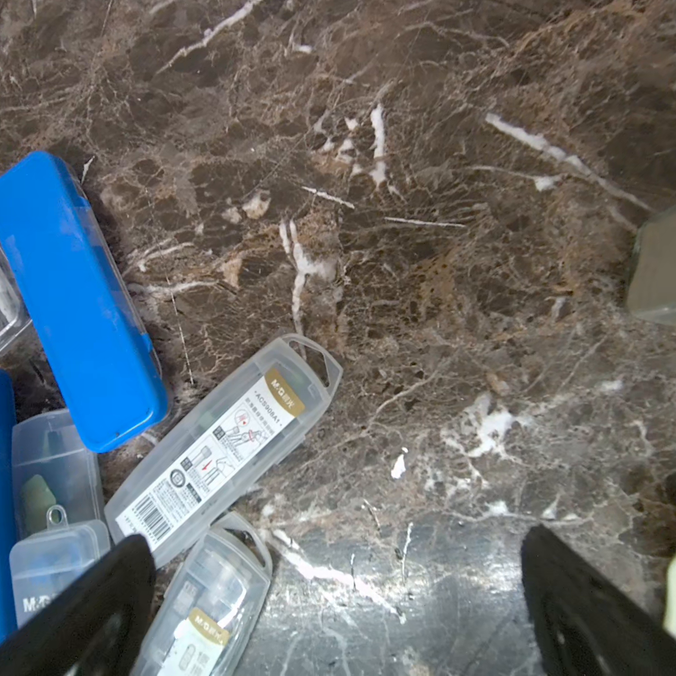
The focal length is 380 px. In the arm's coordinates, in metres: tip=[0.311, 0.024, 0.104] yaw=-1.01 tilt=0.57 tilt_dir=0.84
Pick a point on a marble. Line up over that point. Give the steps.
Marble: at (466, 142)
Where the gripper would land: (369, 461)
Error right in the image ≈ 0.048 m
Error up in the image ≈ 0.147 m
Image right, in the arm's axes = (cos(yaw), sin(yaw)) = (cos(-1.01), sin(-1.01)) = (0.532, -0.847)
Image up, in the arm's axes = (-sin(yaw), cos(yaw)) = (0.847, 0.532)
Move = error right × image right + error up × image up = 0.048 × (0.532, -0.847) + 0.147 × (0.847, 0.532) = (0.150, 0.038) m
New position = tip + move = (0.311, 0.024) + (0.150, 0.038) = (0.461, 0.062) m
Distance to move = √(0.150² + 0.038²) = 0.155 m
Lined up already (within 0.02 m)? 0.155 ≥ 0.02, so no
